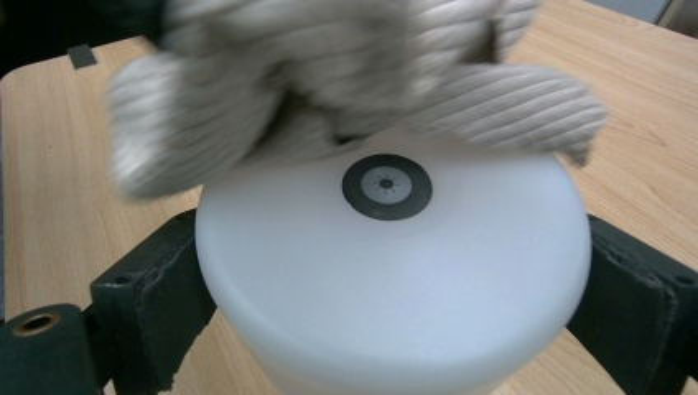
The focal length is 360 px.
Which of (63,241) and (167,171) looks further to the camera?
(63,241)

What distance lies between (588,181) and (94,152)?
35.5 centimetres

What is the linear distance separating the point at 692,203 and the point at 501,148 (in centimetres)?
23.7

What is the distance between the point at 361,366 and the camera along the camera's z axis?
0.167 ft

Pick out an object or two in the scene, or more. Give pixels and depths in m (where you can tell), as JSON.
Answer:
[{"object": "cloth", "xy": [344, 74]}, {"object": "white round container", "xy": [394, 272], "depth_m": 0.059}]

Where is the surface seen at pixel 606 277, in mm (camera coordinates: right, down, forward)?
(50, 16, 69)

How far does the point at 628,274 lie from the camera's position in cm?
6.5

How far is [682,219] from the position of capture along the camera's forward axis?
21.4 centimetres

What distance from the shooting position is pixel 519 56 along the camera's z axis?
345 millimetres

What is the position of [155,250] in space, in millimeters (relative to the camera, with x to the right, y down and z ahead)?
(-37, 10, 69)

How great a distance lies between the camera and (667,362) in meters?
0.061

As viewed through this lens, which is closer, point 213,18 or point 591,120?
point 213,18

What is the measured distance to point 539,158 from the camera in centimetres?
7.4

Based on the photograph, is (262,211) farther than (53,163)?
No

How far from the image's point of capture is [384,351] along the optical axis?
0.052 meters

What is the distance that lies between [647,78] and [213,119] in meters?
0.391

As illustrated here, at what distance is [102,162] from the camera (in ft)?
0.860

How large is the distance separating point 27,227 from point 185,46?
242 millimetres
